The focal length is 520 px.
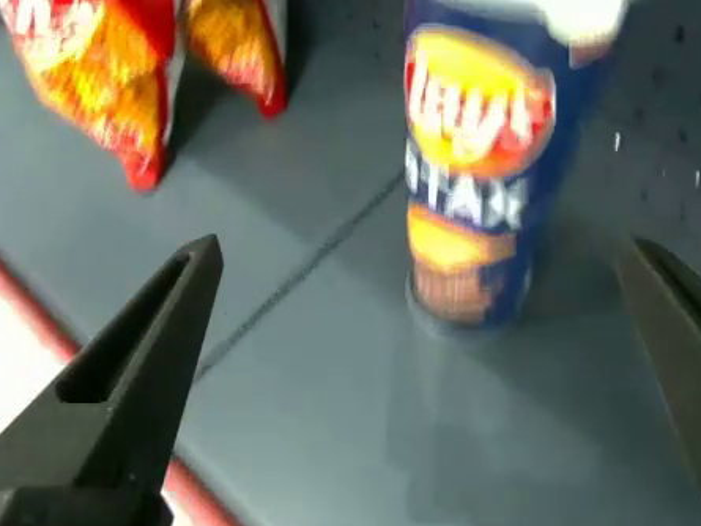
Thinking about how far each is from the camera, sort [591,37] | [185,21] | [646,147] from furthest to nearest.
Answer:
[185,21] > [646,147] > [591,37]

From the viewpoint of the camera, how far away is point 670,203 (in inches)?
11.80

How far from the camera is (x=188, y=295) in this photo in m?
0.104

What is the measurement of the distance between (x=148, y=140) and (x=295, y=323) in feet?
0.539

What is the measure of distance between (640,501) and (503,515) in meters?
0.065

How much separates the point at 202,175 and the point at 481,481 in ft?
0.863

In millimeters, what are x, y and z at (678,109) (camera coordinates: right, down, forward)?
(169, -79, 260)

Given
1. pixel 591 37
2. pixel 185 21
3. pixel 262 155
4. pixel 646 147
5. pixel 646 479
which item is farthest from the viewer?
pixel 262 155

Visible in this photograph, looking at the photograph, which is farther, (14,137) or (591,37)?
(14,137)

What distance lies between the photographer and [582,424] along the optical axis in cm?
25.4

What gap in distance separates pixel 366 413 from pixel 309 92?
0.252 meters

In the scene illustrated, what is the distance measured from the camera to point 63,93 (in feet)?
1.084

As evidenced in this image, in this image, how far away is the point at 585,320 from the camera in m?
0.282

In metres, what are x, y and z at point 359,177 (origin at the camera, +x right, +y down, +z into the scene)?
(0.006, -0.058, 0.353)

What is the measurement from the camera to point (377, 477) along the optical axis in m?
0.248

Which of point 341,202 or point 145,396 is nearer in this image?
point 145,396

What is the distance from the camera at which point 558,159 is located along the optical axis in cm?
15.6

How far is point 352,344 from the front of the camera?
28.7cm

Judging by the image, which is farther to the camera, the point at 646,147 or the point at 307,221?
the point at 307,221

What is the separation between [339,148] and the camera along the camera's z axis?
36.9 cm

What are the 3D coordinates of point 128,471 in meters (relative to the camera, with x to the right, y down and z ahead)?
(-0.034, 0.032, 0.080)

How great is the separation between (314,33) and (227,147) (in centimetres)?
12.6

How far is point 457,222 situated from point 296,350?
138 millimetres
